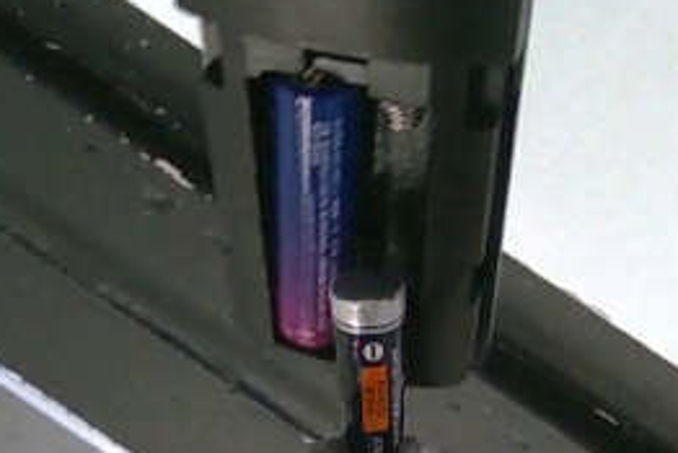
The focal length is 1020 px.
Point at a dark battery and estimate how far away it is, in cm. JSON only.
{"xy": [317, 112], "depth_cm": 11.5}
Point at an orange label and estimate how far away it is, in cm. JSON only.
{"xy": [373, 379], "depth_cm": 13.6}
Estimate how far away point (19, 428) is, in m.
0.42
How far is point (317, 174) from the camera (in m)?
0.12
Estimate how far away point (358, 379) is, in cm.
13.7
